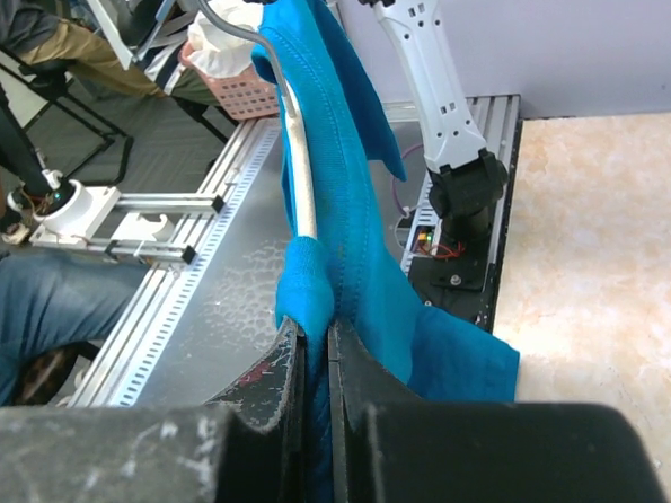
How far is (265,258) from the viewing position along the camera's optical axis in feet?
2.41

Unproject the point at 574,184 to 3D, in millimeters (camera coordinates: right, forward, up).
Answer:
(347, 638, 97)

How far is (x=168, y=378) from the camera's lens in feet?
2.14

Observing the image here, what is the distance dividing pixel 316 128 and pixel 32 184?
89.9 cm

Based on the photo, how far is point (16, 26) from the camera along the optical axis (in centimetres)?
216.0

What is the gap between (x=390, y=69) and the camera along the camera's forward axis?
818 mm

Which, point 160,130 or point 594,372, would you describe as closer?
point 594,372

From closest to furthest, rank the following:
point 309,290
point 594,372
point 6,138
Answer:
point 309,290
point 594,372
point 6,138

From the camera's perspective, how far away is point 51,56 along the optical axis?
2.27 m

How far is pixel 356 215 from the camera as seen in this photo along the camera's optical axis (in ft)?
0.53

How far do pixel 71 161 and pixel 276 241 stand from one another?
2.81 metres

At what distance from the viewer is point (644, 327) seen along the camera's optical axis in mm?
492

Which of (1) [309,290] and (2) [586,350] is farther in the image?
(2) [586,350]

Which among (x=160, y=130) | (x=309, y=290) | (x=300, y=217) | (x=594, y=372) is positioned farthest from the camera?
(x=160, y=130)

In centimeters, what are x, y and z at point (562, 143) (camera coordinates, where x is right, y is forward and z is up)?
(35.5, 68.9, 16.9)

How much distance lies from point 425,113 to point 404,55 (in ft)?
0.21

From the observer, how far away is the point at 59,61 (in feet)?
7.77

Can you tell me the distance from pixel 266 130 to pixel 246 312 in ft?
1.52

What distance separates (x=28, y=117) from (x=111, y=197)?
3.31 metres

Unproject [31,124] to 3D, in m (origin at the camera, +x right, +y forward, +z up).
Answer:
(-2.427, 3.501, 1.011)

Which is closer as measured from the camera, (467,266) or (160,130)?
(467,266)

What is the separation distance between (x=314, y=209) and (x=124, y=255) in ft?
2.58

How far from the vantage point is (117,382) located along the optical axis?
67.9 centimetres
